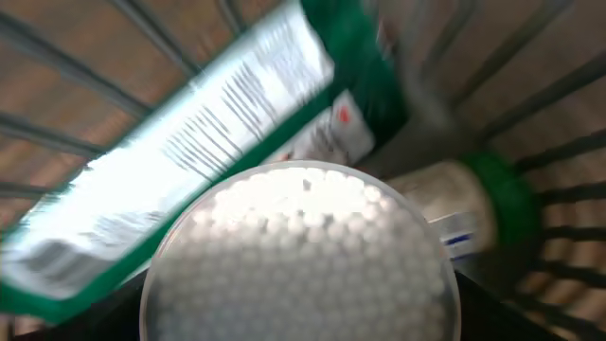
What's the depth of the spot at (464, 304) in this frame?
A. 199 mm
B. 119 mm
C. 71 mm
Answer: C
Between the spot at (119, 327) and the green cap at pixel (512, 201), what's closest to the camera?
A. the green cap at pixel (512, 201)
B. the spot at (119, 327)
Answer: B
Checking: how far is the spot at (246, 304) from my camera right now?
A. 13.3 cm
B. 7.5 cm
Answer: B
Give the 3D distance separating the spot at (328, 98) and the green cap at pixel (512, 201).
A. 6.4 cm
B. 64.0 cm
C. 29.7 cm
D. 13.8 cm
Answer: D
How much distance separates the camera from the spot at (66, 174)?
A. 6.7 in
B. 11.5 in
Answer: A
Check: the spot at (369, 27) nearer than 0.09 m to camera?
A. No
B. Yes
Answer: A
